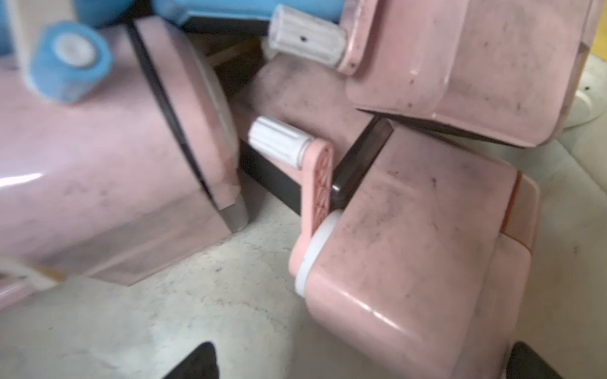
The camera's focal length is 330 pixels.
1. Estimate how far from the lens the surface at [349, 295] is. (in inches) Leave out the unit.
3.6
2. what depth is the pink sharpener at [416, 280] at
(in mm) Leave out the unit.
92
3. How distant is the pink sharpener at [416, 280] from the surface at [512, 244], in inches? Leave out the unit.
1.3
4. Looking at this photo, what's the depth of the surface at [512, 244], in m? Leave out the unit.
0.095
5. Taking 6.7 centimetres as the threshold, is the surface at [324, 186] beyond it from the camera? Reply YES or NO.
YES
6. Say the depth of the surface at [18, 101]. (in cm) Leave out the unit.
8.2
